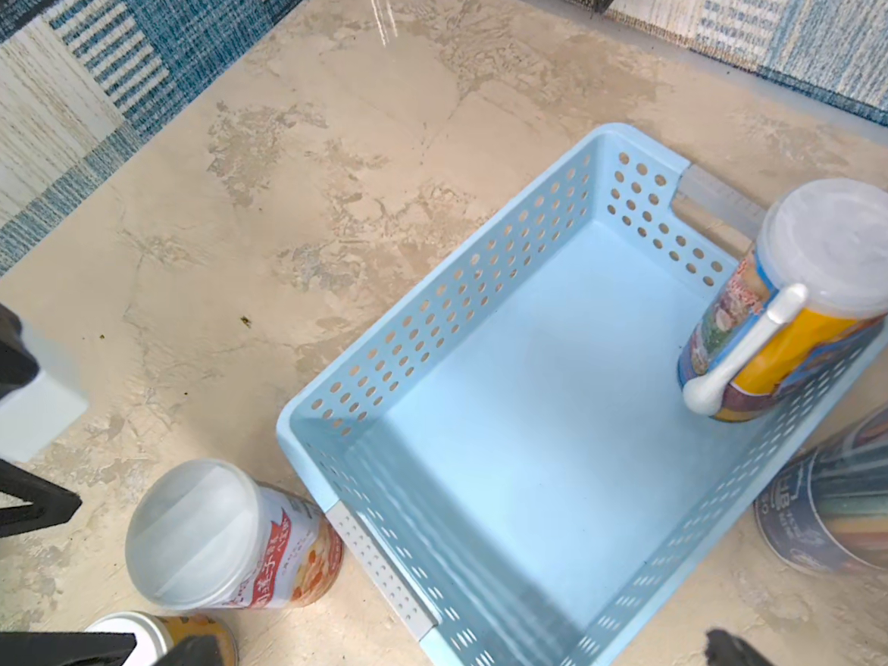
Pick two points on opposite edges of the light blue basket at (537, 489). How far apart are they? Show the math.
Physical size ≈ 29.7 cm
Opposite edges: (391, 600), (707, 240)
Size in pixels = sqrt((707 - 391)^2 + (600 - 240)^2) = 479 px
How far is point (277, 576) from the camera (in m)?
0.28
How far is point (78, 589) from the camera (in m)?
0.37
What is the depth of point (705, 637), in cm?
30.8
